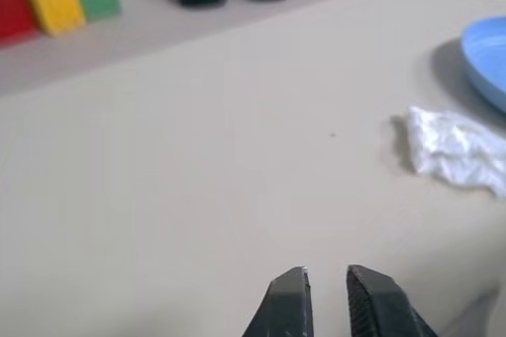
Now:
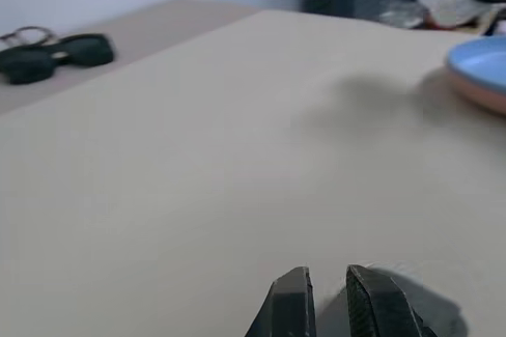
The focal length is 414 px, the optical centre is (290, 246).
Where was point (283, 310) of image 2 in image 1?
on the gripper
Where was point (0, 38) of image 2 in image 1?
out of view
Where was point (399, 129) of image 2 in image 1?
out of view
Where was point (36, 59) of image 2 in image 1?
out of view
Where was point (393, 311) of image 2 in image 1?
on the gripper
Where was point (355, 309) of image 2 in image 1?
on the gripper
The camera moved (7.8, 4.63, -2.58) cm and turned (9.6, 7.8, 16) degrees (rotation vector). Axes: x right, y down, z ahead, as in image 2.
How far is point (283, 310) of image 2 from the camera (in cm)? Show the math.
Match in image 1: it moves with the camera, so can't triangulate
Estimated depth ≈ 7.6 cm
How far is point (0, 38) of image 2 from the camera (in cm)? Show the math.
Match in image 1: out of view, so can't triangulate
Estimated depth ≈ 56.7 cm
